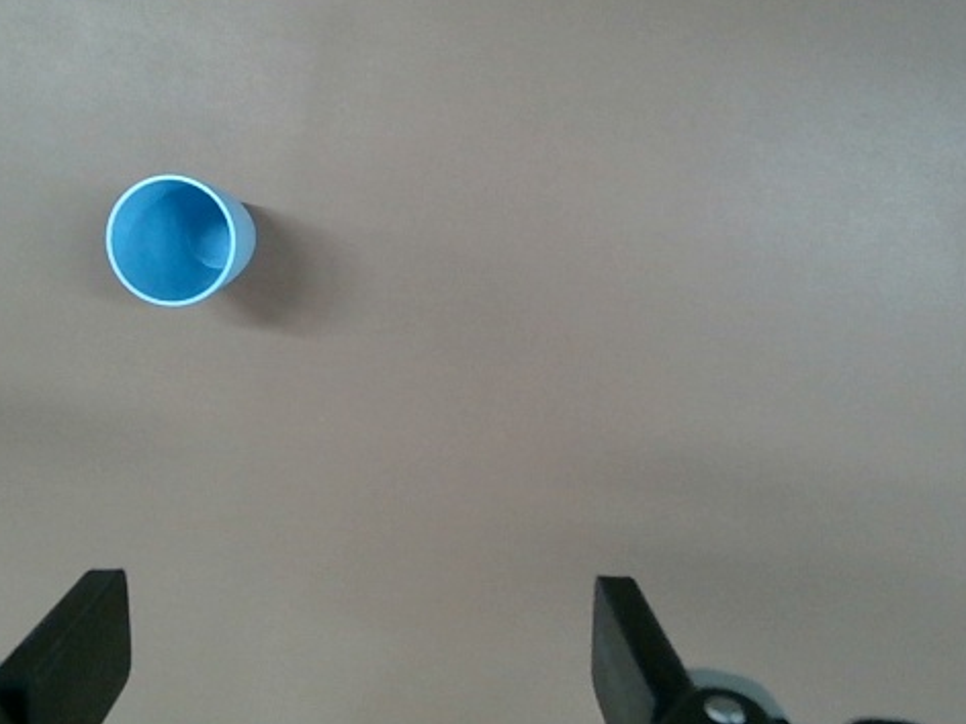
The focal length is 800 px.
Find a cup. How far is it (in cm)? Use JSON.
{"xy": [181, 242], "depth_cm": 57.0}
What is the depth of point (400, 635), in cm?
60.6
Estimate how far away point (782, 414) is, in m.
0.57
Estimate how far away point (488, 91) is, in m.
0.56
